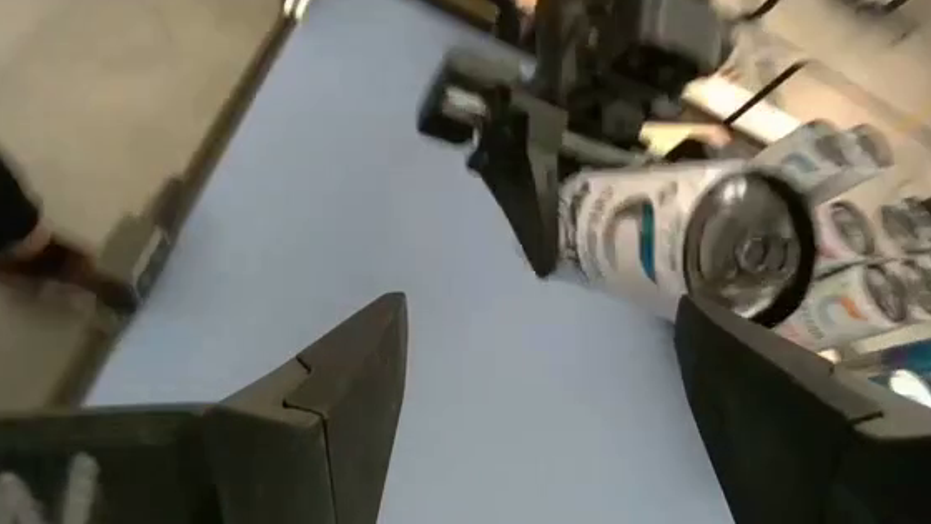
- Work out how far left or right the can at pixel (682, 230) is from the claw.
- Right by 4.7 cm.
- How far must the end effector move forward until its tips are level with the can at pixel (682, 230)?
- 6.8 cm.
